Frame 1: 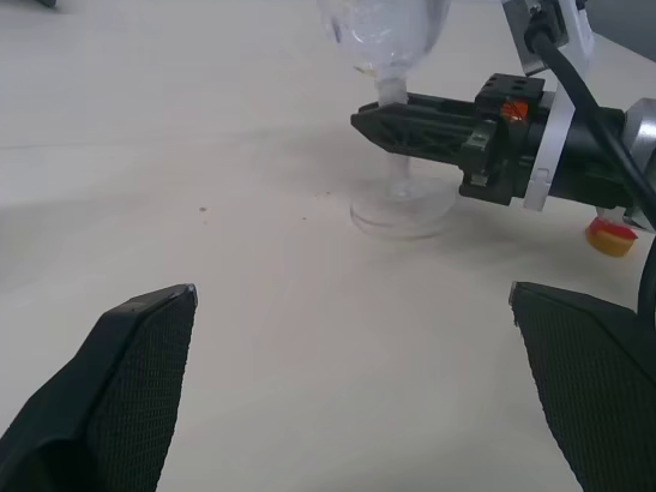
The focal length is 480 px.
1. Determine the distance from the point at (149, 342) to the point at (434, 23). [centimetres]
21.6 centimetres
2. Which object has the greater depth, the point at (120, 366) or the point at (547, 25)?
the point at (547, 25)
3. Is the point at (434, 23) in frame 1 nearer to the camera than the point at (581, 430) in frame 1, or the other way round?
the point at (581, 430) in frame 1
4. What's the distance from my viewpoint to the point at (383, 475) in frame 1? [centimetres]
18.2 centimetres
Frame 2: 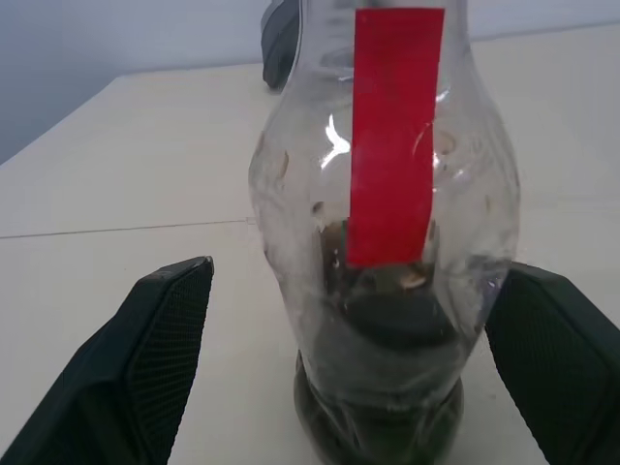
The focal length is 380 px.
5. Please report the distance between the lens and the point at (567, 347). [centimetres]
6.6 centimetres
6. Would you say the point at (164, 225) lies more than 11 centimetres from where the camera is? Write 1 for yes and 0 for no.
1
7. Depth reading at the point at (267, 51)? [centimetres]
38.5 centimetres
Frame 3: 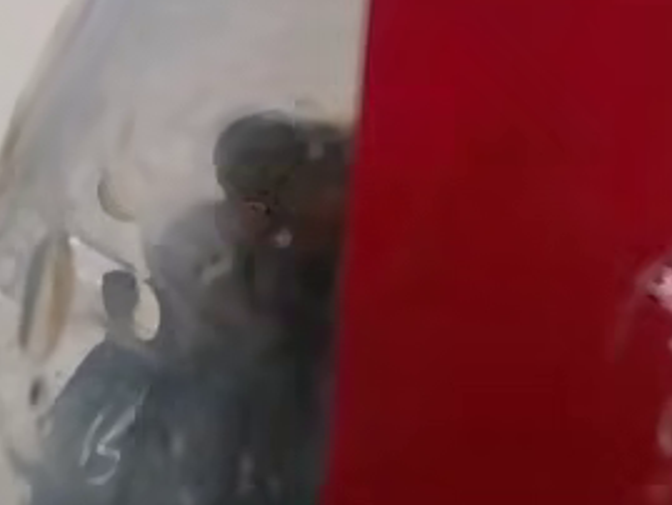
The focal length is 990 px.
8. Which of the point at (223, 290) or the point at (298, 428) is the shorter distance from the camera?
the point at (298, 428)
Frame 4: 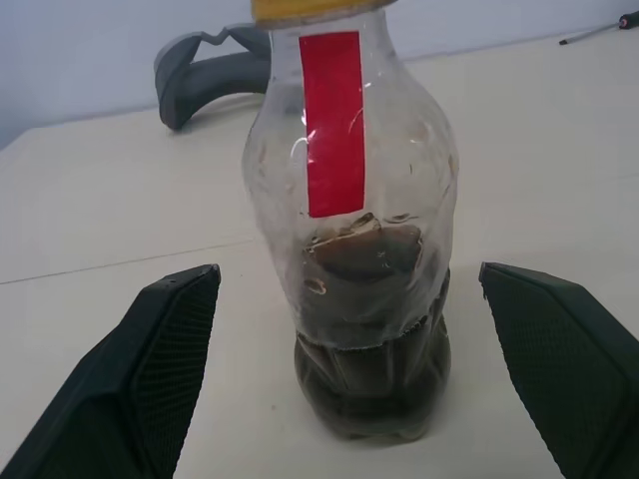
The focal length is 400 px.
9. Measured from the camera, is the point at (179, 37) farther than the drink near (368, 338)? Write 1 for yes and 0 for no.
1
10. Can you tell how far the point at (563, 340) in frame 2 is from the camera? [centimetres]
6.7 centimetres
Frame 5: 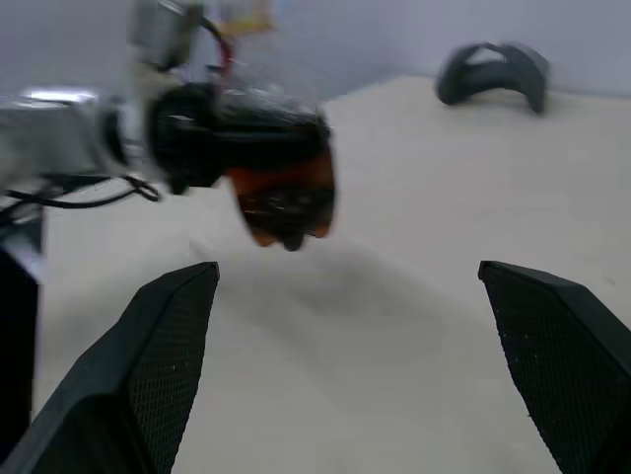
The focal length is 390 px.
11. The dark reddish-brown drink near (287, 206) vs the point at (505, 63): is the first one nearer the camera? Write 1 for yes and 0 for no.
1
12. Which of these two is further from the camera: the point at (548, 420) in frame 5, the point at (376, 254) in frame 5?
the point at (376, 254) in frame 5
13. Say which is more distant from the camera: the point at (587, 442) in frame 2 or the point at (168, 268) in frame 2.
the point at (168, 268) in frame 2
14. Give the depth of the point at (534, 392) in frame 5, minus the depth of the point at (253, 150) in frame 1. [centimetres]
-25.7 centimetres
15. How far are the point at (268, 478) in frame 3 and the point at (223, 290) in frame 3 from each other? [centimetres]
4.4 centimetres
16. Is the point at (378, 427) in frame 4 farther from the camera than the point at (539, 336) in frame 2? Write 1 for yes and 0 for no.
1
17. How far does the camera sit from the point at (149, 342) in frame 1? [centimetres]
7.5 centimetres
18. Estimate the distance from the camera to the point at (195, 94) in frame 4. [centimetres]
43.0 centimetres
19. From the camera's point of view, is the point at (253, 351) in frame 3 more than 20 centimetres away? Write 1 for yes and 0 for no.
0
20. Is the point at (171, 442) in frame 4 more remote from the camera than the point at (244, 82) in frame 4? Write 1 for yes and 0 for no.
0
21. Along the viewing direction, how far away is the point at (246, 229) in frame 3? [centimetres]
15.9 centimetres
